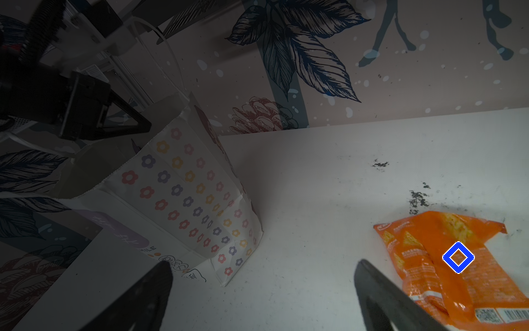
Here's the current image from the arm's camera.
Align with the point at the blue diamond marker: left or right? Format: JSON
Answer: {"value": "right"}
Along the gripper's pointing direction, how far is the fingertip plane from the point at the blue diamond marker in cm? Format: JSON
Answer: {"value_cm": 6.9}
